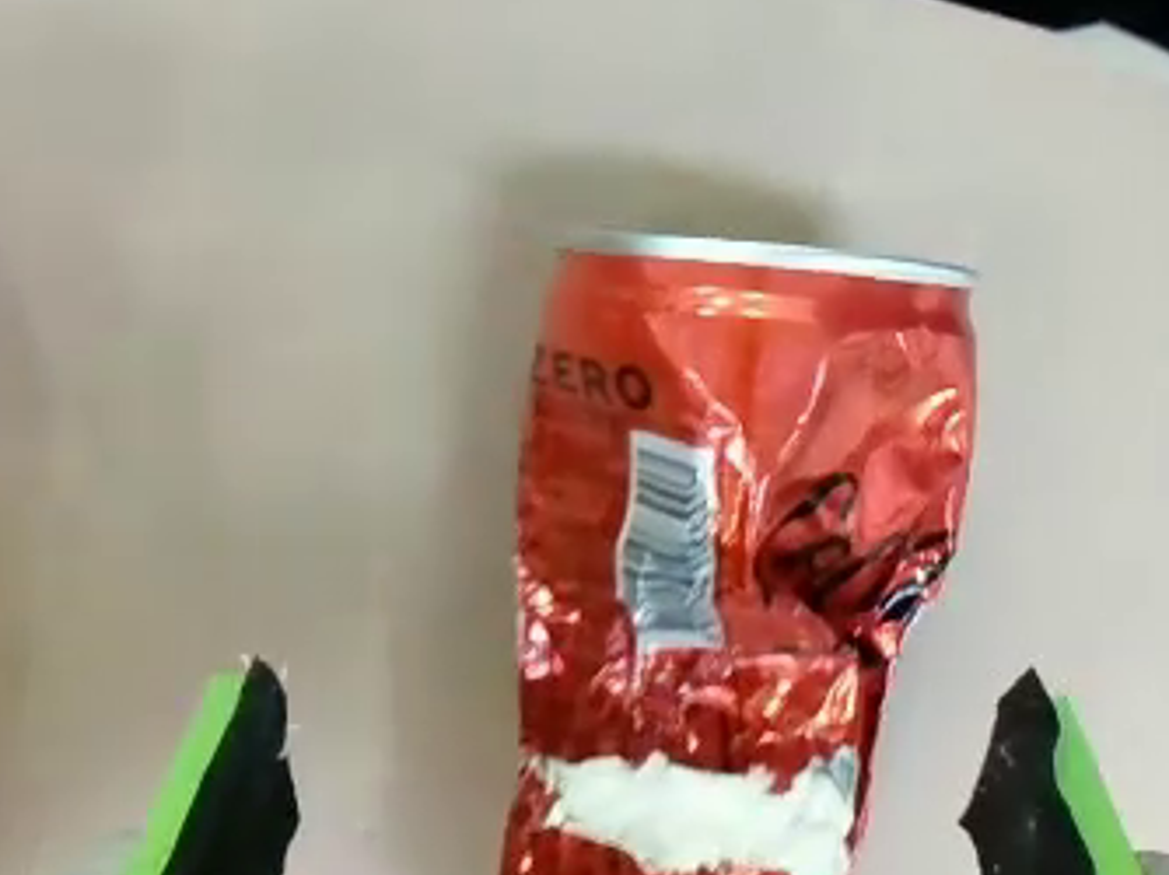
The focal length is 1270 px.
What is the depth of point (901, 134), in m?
0.181
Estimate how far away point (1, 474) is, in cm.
16.9
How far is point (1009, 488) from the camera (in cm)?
19.4
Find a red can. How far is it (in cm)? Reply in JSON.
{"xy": [729, 670], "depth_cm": 14.1}
